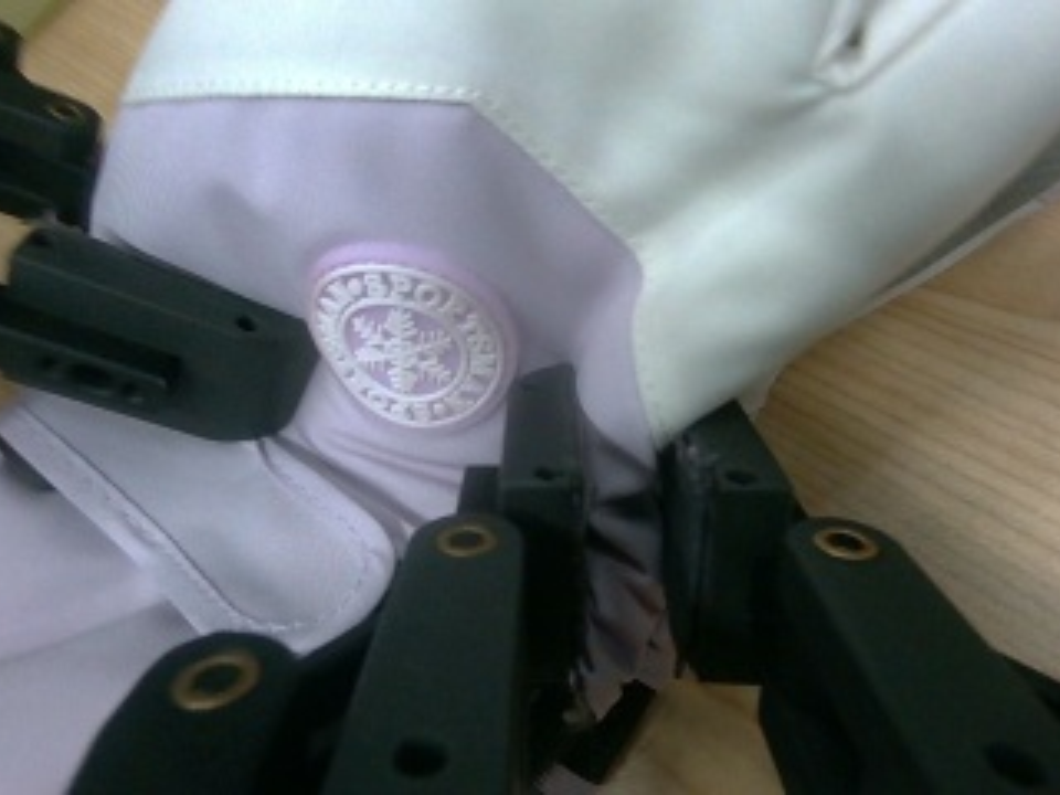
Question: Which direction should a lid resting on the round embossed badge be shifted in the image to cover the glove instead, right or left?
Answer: Right

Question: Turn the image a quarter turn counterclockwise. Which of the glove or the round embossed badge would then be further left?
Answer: The glove

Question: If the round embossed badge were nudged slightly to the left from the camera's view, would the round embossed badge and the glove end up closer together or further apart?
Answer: Further apart

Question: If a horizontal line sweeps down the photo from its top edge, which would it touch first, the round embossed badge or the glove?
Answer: The glove

